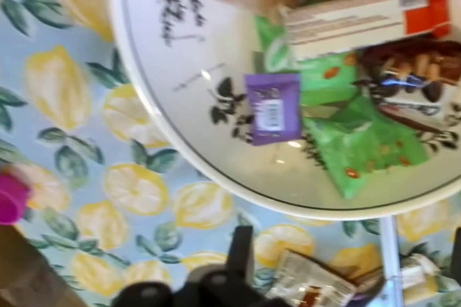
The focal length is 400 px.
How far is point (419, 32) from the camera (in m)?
0.306
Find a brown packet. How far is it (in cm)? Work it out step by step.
Position in the image: (414, 66)
Edge pixels: (361, 57), (455, 92)
Apparent size = sqrt((455 - 361)**2 + (92 - 57)**2) = 100 px
True size ~ 8.6 cm
Distance from the camera = focal length * true size / apparent size = 400 * 8.6 / 100 = 34.4 cm
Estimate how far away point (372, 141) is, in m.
0.357
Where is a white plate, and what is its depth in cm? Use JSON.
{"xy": [179, 69], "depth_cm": 33.2}
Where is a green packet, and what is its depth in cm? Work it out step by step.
Position in the image: (327, 72)
Edge pixels: (263, 53), (357, 90)
Apparent size = sqrt((357 - 263)**2 + (90 - 53)**2) = 101 px
True size ~ 9.0 cm
Distance from the camera = focal length * true size / apparent size = 400 * 9.0 / 101 = 35.6 cm
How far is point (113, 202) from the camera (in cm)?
48.4
